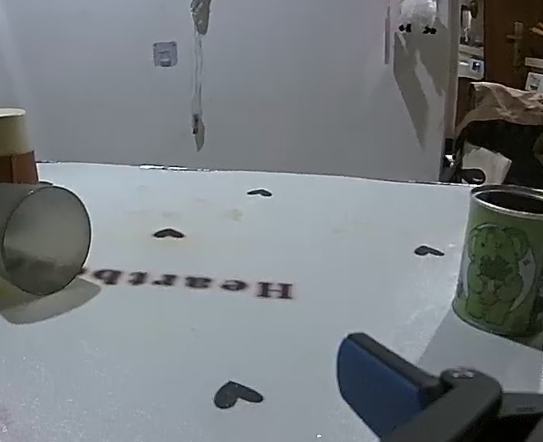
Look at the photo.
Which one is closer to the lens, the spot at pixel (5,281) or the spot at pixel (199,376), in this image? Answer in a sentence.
Out of the spot at pixel (5,281) and the spot at pixel (199,376), closest to the camera is the spot at pixel (199,376).
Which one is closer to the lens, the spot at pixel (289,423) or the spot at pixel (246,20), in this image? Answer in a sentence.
Out of the spot at pixel (289,423) and the spot at pixel (246,20), closest to the camera is the spot at pixel (289,423).
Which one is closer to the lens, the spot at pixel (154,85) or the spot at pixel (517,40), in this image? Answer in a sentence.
Out of the spot at pixel (154,85) and the spot at pixel (517,40), closest to the camera is the spot at pixel (154,85).
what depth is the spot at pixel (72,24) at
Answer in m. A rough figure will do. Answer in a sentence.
The image puts the spot at pixel (72,24) at a depth of 1.3 m.
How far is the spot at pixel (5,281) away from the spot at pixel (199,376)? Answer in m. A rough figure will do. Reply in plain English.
Straight-line distance, the spot at pixel (5,281) to the spot at pixel (199,376): 0.2 m.
